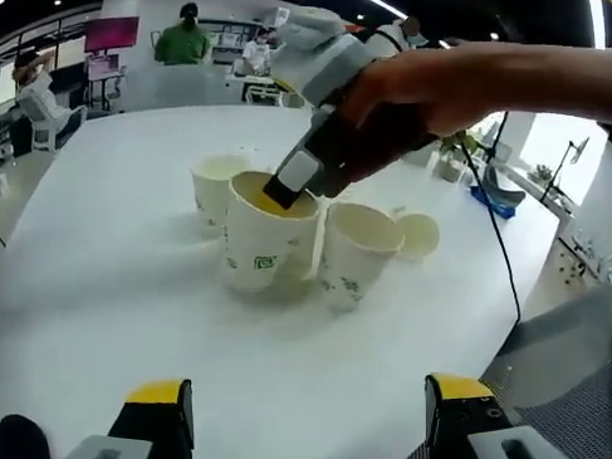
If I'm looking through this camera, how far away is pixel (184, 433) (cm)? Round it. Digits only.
6
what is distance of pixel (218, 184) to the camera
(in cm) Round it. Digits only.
27
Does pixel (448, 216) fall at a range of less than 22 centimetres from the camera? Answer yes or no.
No.
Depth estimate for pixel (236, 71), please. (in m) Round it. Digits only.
3.51
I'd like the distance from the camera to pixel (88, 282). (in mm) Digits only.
213
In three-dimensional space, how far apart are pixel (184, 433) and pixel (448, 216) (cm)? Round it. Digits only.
61
